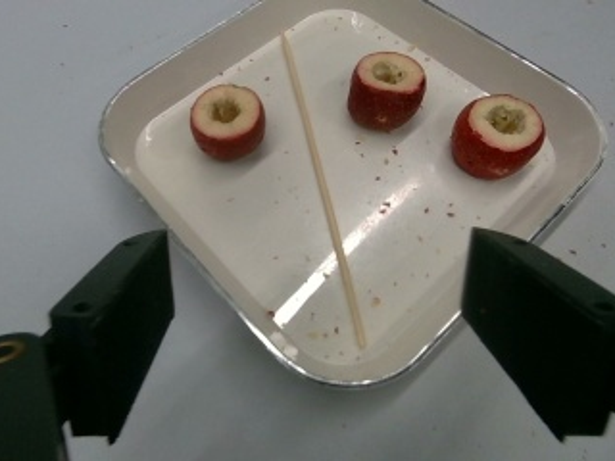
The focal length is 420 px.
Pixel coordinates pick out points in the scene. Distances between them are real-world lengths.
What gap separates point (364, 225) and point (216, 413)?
8.2 centimetres

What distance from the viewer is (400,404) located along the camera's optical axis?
13.3cm

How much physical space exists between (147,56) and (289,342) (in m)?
0.154

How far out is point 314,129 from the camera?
17.6cm

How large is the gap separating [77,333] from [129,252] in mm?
23

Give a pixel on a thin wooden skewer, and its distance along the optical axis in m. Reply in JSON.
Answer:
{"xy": [323, 191], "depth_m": 0.162}

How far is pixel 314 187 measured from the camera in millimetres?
163

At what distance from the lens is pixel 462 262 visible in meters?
0.152

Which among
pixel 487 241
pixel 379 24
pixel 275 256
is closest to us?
pixel 487 241

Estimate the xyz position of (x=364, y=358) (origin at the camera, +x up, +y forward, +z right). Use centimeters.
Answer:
(-4.1, 13.6, 1.8)

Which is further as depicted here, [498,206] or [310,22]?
[310,22]

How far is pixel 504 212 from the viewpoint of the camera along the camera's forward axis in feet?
0.530

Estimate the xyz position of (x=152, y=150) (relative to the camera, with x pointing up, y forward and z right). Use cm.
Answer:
(3.4, 17.0, -6.5)

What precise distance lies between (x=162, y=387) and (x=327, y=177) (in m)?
0.096

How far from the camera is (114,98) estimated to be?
0.160 m

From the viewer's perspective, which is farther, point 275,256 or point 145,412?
point 275,256

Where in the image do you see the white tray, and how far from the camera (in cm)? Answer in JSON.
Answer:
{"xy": [154, 87], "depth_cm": 17.1}

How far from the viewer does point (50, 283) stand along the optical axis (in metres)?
0.147

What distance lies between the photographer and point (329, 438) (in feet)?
0.421
